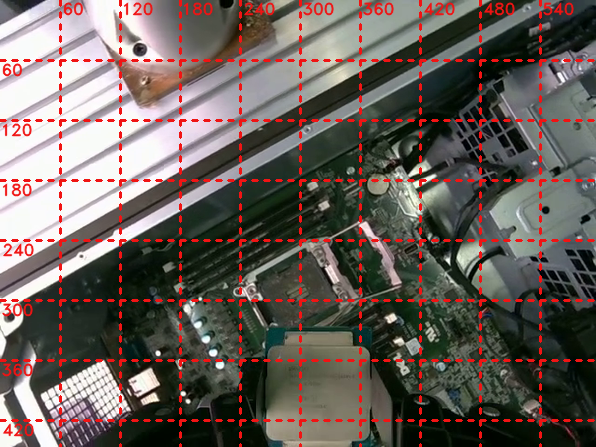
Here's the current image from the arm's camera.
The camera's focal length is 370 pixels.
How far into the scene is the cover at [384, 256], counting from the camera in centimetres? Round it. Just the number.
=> 32
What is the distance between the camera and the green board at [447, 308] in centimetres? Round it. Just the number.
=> 34
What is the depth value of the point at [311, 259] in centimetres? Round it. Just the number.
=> 34
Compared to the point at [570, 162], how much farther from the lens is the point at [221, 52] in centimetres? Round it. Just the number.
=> 10
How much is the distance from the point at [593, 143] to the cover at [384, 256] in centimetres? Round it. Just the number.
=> 17
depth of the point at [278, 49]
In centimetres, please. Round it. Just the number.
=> 38
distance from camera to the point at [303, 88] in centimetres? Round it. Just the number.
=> 37
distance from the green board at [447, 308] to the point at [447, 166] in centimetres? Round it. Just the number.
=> 14
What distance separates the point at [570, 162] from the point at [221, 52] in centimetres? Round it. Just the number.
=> 32
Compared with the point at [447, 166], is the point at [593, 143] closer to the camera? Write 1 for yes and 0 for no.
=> 1
